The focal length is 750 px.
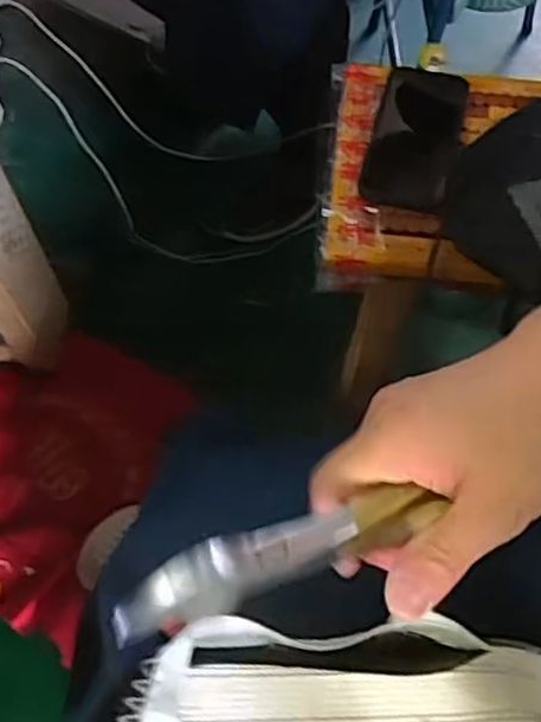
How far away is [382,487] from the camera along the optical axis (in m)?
0.32

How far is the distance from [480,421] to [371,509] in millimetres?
57

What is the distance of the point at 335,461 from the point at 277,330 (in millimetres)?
784

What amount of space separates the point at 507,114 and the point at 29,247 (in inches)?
22.11

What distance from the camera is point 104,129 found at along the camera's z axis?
94.6 cm

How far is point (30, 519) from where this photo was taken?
0.96 m

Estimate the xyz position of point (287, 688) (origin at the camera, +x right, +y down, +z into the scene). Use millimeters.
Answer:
(8, 127, 319)

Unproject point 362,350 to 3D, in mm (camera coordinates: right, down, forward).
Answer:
(98, -15, 781)

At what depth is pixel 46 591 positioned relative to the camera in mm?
900

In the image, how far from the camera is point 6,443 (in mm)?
993

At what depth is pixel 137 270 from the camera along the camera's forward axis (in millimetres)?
1063

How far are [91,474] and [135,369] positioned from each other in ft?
0.47

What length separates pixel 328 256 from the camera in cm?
62.3

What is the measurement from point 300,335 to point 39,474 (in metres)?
0.40

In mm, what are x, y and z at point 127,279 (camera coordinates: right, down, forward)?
(-202, -122, 1067)

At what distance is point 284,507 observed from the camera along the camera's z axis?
19.47 inches

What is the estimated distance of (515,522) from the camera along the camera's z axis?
0.31 meters

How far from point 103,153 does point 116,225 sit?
0.11m
